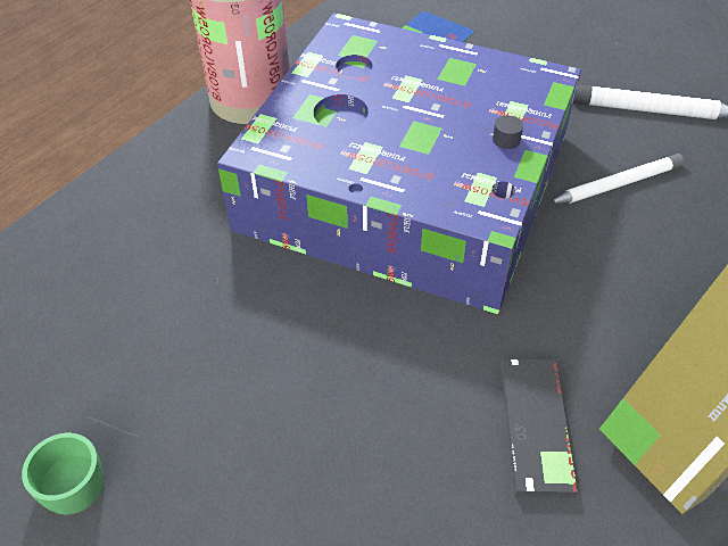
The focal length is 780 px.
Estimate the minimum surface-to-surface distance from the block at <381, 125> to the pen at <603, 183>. 0.006 meters.
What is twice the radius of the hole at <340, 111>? 0.037 meters.
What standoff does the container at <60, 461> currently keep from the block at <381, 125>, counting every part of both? 0.177 meters.
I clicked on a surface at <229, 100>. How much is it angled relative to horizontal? 90°.
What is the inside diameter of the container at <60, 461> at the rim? 0.032 meters.
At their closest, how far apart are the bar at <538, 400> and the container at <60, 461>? 0.216 meters.
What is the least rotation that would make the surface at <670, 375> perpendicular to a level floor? 25°.
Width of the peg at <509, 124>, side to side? 0.018 meters.
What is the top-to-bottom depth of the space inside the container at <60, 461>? 0.018 meters.
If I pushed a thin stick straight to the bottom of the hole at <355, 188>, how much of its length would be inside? 0.003 meters.
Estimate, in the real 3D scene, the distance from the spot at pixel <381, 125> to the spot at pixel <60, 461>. 0.277 meters.
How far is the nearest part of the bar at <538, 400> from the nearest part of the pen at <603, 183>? 0.131 meters.
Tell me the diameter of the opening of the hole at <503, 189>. 0.014 meters.
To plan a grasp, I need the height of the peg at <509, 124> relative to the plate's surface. 0.013 meters.
